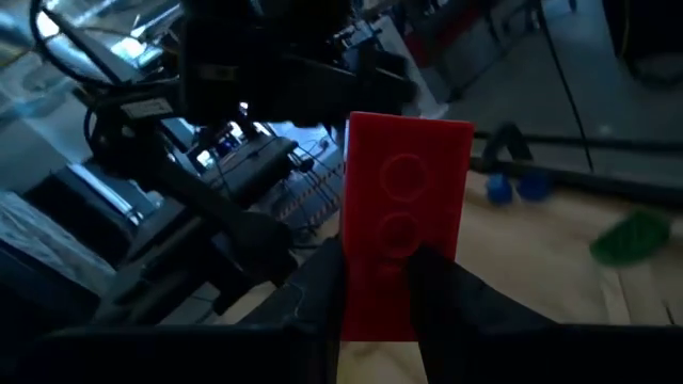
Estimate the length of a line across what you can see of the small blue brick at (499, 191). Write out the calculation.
Actual span ~ 4.5 cm
Endpoints: (497, 174), (501, 204)
Span in the image = sqrt((501 - 497)**2 + (204 - 174)**2) = 30 px
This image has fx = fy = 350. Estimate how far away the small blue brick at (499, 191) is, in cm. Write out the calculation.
Distance = focal length * actual span / span in the image = 350 * 4.5 / 30 = 52.5 cm
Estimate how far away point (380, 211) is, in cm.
9.1
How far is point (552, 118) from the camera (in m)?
2.07
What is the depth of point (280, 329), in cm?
3.7
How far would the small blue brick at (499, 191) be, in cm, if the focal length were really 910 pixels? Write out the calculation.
Distance = focal length * actual span / span in the image = 910 * 4.5 / 30 = 136.5 cm
